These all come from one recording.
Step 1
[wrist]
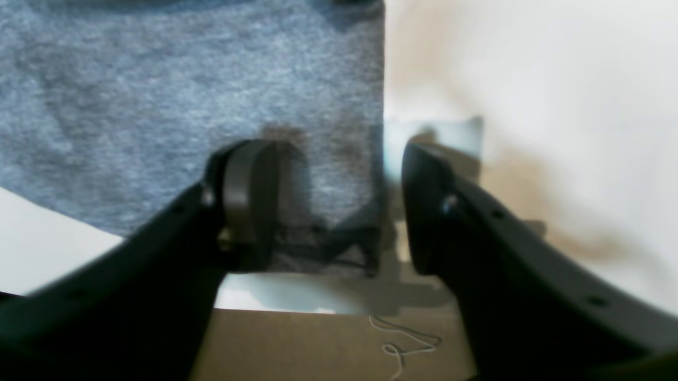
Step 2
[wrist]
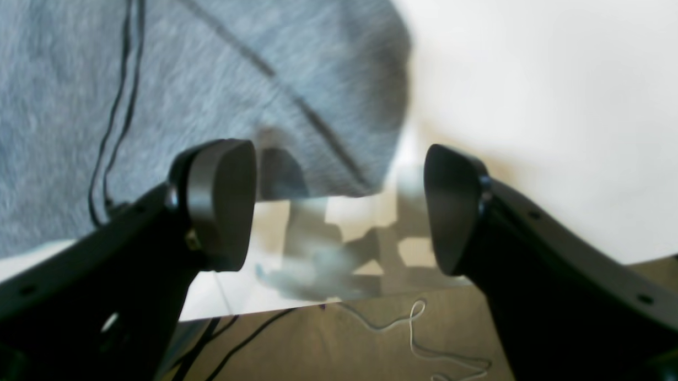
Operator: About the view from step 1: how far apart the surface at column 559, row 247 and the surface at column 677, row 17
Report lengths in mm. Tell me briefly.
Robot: Approximately 79 mm.
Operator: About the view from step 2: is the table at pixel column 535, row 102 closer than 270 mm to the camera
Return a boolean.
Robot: true
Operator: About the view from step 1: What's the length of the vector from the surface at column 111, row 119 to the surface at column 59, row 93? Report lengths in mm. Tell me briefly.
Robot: Around 23 mm, point to point.
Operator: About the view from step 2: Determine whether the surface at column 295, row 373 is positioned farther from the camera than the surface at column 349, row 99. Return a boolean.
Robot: true
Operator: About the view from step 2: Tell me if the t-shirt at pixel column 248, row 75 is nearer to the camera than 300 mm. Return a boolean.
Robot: true
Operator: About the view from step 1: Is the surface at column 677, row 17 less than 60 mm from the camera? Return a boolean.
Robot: false
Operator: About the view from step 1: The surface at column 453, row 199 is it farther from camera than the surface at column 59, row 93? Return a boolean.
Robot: false
